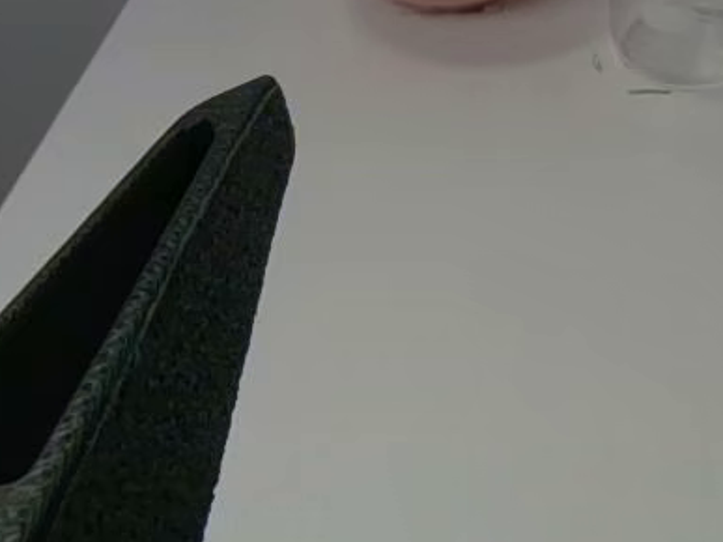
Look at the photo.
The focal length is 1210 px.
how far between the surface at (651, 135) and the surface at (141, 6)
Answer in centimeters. 29.7 cm
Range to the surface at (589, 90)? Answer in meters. 0.546 m
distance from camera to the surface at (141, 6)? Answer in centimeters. 67.4 cm
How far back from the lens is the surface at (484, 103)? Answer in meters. 0.554 m
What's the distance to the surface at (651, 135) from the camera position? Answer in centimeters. 51.6 cm
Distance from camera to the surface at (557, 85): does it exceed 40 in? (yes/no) no
